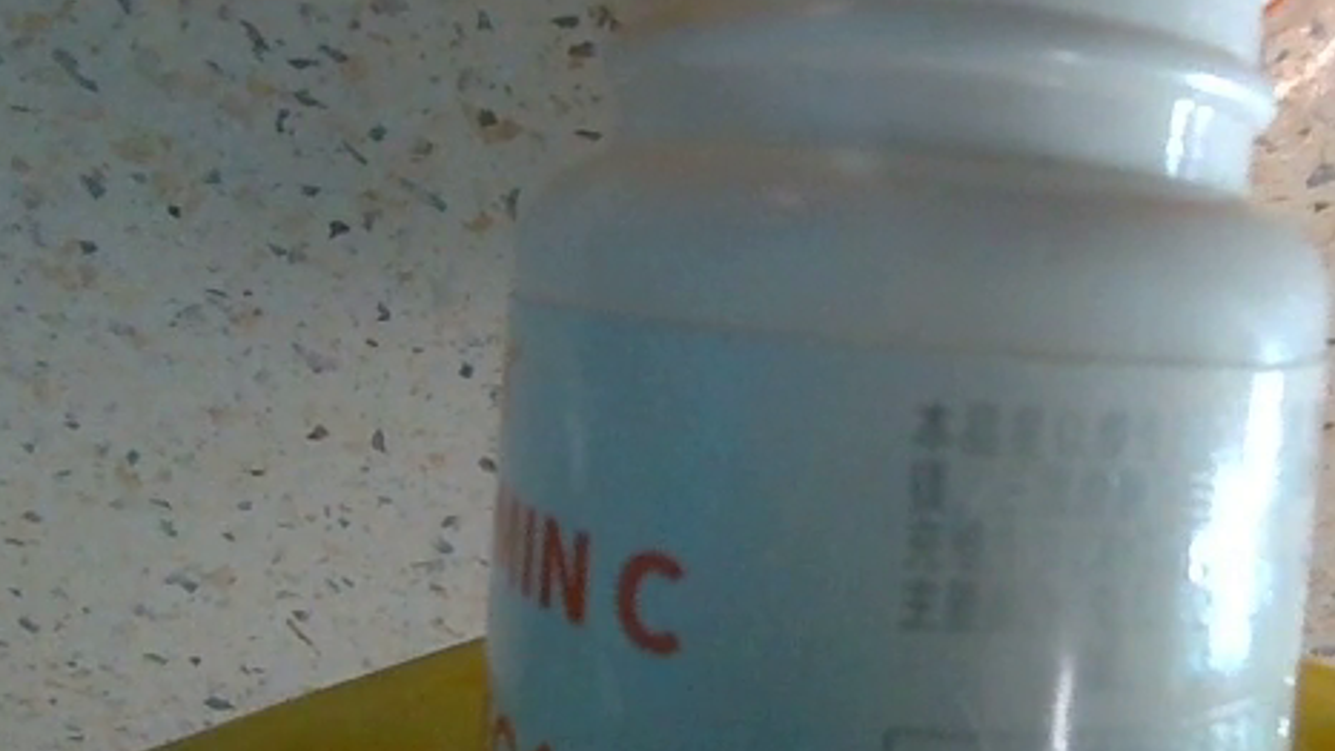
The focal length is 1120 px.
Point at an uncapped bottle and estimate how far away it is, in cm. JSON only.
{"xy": [909, 442], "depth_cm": 4.5}
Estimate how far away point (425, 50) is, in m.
0.108
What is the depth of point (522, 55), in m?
0.107
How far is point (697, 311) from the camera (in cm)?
4.6
